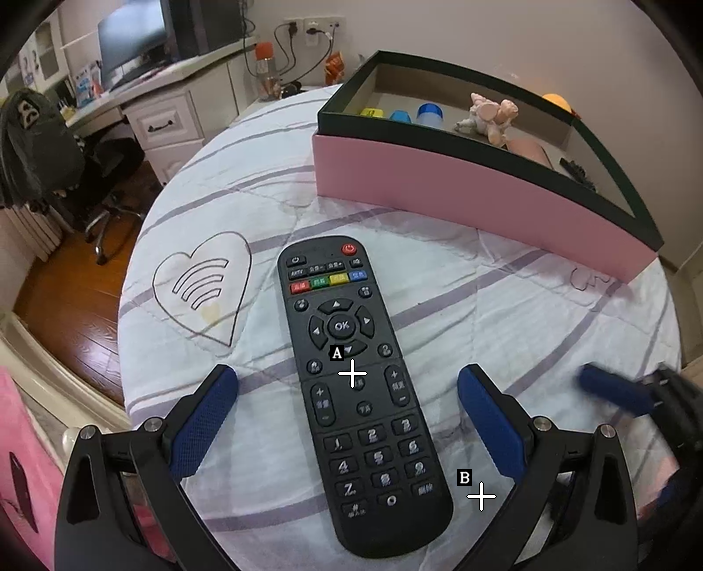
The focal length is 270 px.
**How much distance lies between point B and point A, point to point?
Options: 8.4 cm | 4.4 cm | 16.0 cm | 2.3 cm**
8.4 cm

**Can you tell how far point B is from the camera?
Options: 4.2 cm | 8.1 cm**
8.1 cm

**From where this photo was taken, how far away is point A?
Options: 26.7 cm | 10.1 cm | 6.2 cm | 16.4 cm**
10.1 cm

